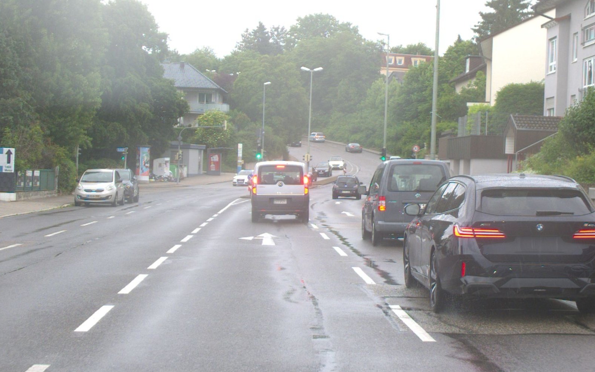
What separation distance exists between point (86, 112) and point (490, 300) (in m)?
53.6

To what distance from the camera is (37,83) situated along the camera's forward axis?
6010 centimetres

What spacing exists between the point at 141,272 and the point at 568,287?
25.2 ft

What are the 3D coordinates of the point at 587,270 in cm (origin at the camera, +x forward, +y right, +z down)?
(1265, 286, 83)

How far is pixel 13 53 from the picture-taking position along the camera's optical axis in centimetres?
5584

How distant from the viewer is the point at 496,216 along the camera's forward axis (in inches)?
503

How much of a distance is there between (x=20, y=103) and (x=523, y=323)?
44741 mm

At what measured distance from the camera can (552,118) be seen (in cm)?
5482

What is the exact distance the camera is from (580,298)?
12677 mm

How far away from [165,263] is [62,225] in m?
13.9

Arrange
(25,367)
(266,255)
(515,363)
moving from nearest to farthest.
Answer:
(25,367), (515,363), (266,255)

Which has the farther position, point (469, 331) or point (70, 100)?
point (70, 100)

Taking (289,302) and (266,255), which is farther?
(266,255)

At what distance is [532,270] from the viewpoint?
12588mm

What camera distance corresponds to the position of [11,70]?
55282mm

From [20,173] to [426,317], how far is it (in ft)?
139

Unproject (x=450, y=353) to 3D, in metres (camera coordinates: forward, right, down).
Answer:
(10.86, 1.29, 1.40)

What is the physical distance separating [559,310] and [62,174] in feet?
170

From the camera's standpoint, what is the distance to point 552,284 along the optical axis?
12.7 meters

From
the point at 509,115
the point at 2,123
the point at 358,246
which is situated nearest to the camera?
the point at 358,246

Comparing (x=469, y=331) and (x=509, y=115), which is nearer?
(x=469, y=331)

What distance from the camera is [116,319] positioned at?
513 inches

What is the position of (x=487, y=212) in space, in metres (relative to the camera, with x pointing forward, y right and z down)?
(12.70, 1.88, 0.26)
